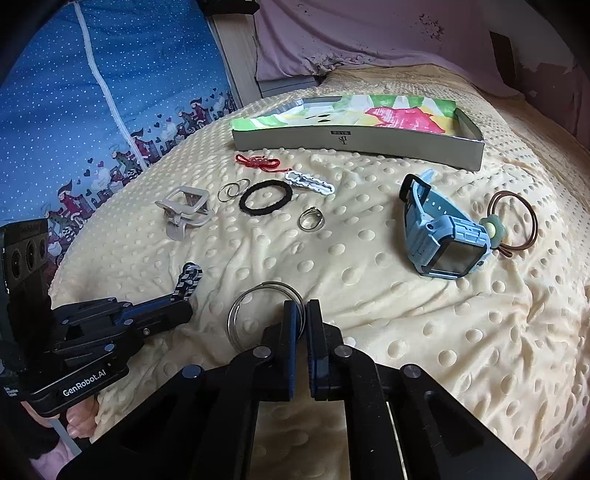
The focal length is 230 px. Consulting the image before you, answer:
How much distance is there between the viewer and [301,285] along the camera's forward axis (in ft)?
0.431

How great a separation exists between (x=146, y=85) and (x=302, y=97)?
719mm

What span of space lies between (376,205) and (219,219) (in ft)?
0.476

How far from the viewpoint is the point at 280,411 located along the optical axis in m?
0.090

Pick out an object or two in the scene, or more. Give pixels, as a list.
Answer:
- thin silver bangles (254, 314)

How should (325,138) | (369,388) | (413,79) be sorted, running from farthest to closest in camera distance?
(413,79) → (325,138) → (369,388)

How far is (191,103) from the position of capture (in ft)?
2.803

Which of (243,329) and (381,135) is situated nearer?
(243,329)

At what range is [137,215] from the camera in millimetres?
257

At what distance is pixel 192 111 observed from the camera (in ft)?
2.849

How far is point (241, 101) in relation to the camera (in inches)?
48.78

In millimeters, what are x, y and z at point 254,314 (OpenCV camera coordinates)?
(-24, 38, 127)

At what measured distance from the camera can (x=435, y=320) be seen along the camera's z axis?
0.335 feet

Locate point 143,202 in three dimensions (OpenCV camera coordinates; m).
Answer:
(-0.226, -0.069, 0.274)

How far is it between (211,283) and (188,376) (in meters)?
0.096

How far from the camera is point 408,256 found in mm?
129

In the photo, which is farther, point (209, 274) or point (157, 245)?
point (157, 245)
